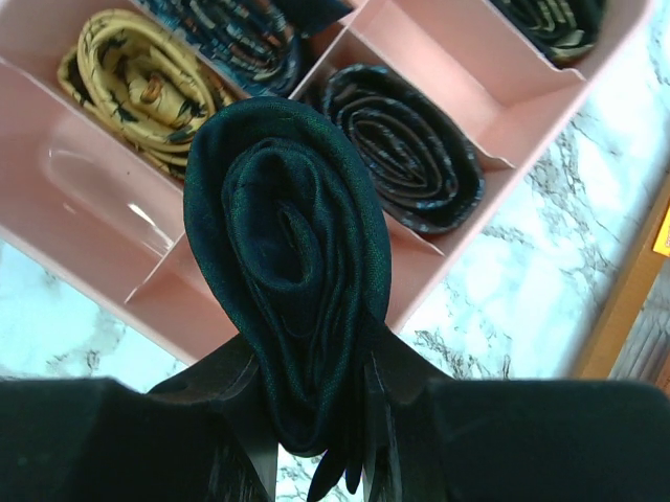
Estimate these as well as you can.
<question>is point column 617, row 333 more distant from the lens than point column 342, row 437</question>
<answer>yes</answer>
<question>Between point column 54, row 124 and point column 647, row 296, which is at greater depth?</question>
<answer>Point column 647, row 296 sits farther back.</answer>
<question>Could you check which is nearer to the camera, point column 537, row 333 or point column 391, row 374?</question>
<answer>Point column 391, row 374, by the look of it.</answer>
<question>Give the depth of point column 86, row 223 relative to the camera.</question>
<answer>Close to 25.4 cm.</answer>
